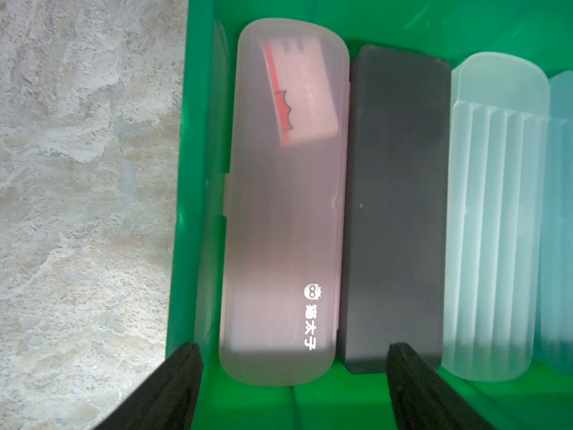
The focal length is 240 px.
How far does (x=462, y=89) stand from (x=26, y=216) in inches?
11.66

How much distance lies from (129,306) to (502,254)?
255 mm

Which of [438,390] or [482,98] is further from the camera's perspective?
[482,98]

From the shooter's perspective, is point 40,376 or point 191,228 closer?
point 191,228

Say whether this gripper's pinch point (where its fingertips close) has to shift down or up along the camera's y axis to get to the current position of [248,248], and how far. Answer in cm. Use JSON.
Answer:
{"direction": "up", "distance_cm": 3.2}

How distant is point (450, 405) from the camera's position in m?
0.061

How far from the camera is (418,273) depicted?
0.497ft

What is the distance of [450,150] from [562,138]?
84mm

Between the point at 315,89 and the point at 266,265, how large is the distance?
108 mm

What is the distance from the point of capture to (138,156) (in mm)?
164

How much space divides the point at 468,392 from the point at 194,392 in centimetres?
16.8

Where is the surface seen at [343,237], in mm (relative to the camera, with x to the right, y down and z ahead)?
(37, 13, 153)

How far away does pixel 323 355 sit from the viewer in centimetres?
14.7

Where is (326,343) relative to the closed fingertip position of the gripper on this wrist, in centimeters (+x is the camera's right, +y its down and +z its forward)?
(2.2, 2.4, 5.3)

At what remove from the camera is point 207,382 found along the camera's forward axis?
0.136 m

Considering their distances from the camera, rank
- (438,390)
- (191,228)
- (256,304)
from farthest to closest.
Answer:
(256,304)
(191,228)
(438,390)

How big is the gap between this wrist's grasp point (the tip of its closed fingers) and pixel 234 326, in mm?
61

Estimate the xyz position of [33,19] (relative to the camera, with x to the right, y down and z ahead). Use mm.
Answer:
(-162, -117, 160)

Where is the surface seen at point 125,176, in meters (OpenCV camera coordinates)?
(-0.106, -0.024, 0.163)

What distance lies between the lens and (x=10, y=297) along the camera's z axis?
0.153 meters

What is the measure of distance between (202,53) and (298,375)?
6.66 inches

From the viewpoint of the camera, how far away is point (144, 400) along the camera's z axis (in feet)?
0.219

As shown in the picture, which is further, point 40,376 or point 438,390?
point 40,376

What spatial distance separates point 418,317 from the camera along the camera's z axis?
0.150 metres

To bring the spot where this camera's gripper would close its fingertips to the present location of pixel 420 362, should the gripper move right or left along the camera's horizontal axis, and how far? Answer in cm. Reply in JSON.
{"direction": "right", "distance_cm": 4.2}

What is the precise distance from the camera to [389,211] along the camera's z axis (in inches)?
5.93

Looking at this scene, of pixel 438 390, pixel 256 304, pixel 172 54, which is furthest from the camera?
pixel 172 54
